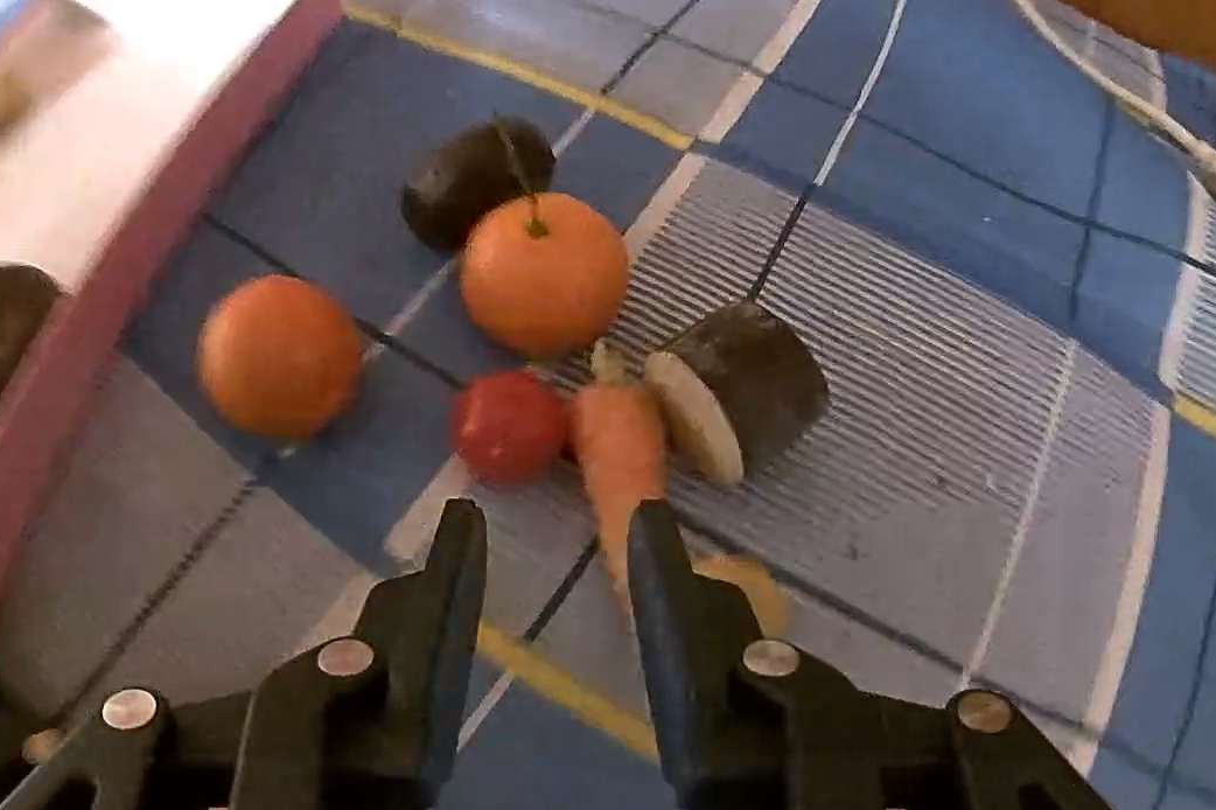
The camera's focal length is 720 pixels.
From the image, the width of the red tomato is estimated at 0.025 m.
